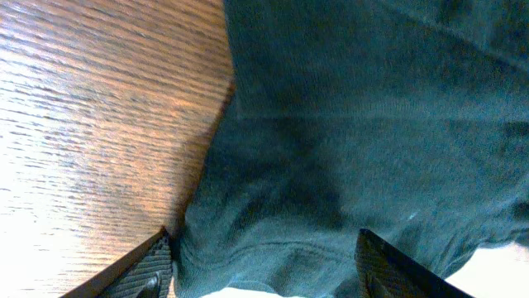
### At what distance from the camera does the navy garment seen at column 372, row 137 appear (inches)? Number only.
4

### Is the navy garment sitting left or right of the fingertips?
right

